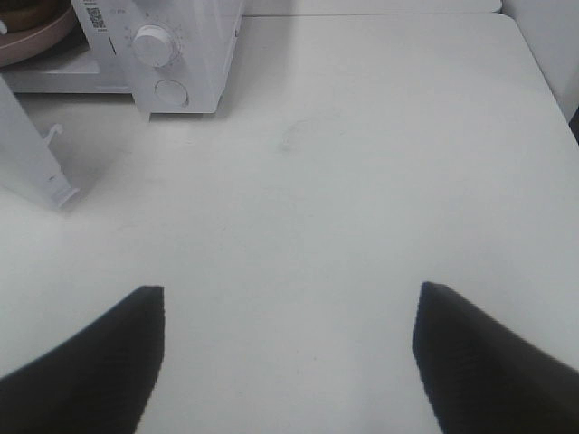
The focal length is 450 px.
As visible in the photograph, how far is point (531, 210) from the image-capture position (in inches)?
16.87

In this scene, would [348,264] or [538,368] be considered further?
[348,264]

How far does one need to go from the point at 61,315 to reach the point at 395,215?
0.303m

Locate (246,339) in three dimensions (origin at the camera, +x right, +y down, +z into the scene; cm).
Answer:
(-3.3, 10.9, 35.3)

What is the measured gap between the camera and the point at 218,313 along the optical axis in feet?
1.209

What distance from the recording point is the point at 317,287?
380 mm

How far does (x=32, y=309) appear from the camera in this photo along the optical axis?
0.376 m

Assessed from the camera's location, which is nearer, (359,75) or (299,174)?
(299,174)

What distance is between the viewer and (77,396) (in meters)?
0.073

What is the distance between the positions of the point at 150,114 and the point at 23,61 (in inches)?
6.62

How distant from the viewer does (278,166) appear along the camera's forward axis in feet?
1.566

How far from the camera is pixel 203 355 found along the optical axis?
346mm

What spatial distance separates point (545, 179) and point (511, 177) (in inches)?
1.25

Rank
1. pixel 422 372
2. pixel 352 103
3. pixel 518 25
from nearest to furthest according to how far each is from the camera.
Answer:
pixel 422 372
pixel 352 103
pixel 518 25

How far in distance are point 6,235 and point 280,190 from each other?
26.1 centimetres

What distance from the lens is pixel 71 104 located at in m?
0.561

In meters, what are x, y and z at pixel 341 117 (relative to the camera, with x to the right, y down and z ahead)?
(0.061, -0.096, 0.527)
